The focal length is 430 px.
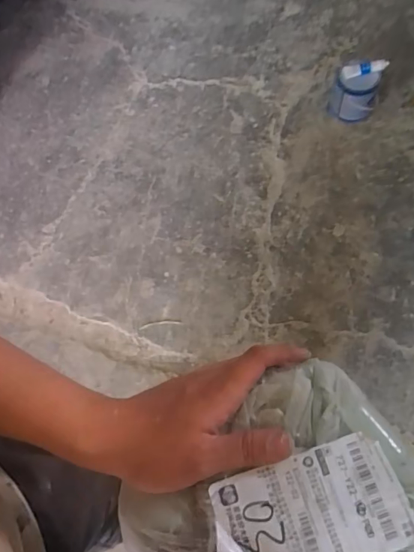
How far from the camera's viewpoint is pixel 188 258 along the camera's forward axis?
5.026 feet

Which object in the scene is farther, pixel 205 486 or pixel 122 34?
pixel 122 34

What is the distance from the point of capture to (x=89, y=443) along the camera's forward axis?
294 mm

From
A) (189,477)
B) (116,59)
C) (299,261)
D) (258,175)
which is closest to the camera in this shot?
(189,477)

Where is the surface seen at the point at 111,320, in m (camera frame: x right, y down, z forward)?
(-0.325, 0.153, 1.473)

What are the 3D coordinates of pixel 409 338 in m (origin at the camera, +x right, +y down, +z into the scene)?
(0.625, 0.192, 1.330)

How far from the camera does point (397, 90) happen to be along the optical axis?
5.757 feet

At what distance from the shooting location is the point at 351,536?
0.932ft

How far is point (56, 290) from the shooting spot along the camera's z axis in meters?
1.538

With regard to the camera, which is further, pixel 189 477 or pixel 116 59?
pixel 116 59

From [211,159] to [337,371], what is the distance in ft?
4.838

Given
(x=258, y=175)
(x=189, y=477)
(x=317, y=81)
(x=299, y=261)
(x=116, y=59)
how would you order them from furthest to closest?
(x=116, y=59) → (x=317, y=81) → (x=258, y=175) → (x=299, y=261) → (x=189, y=477)

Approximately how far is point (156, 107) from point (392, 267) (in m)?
1.168

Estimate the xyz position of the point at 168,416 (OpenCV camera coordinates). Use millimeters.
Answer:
(-27, 99, 302)

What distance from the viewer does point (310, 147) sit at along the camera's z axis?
1670 mm

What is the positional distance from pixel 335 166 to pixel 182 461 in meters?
1.524

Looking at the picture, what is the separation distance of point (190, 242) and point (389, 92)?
40.29 inches

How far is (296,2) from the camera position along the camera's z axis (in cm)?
209.9

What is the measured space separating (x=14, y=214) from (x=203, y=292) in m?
0.845

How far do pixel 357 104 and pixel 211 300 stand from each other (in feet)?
3.009

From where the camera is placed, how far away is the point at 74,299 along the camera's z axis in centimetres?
152.1

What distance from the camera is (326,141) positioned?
167.7 centimetres
